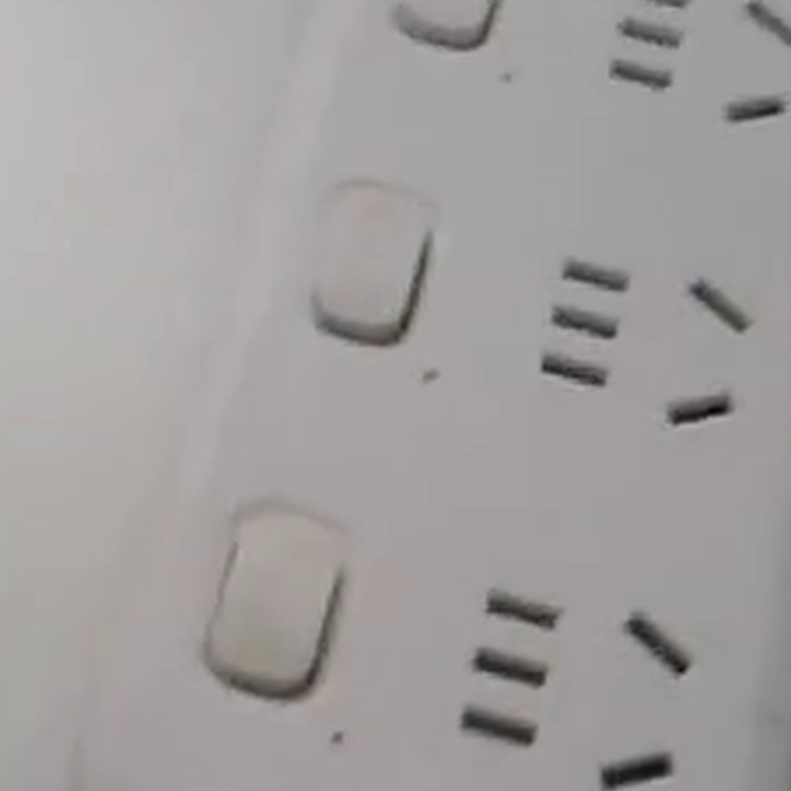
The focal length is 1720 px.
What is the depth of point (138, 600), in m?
0.168
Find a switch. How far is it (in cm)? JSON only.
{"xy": [274, 603], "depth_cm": 16.8}
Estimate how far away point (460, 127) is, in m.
0.194
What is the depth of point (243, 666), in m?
0.165
